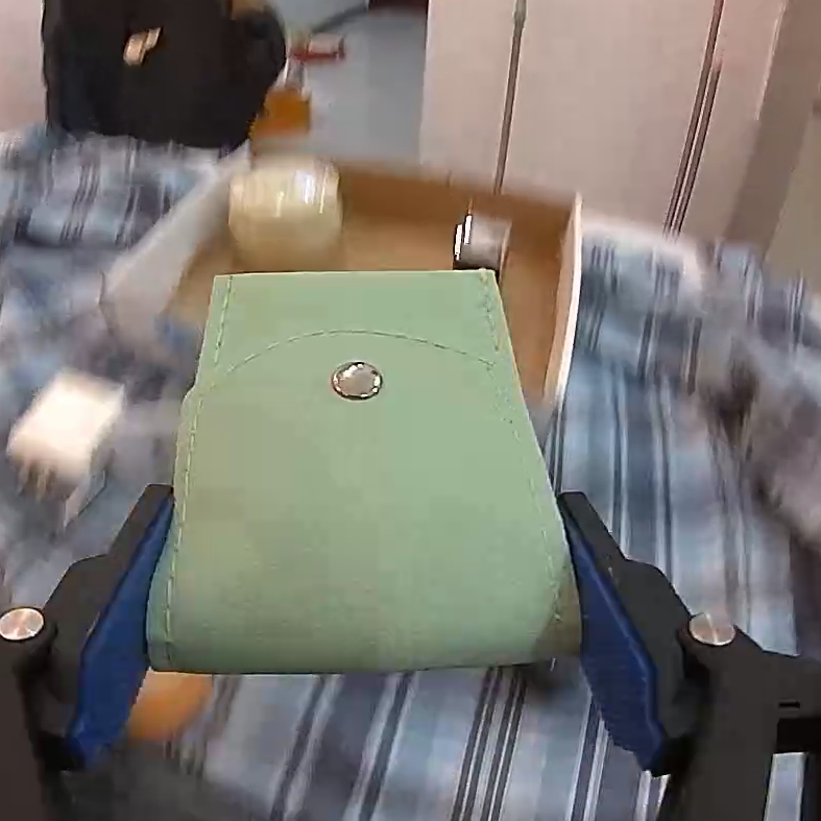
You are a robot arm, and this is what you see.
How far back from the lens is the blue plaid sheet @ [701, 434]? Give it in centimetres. 30.5 centimetres
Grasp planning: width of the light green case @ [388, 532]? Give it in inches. 2.7 inches
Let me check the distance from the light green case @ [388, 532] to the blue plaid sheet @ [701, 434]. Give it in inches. 10.6 inches
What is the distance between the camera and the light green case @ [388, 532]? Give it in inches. 4.1 inches
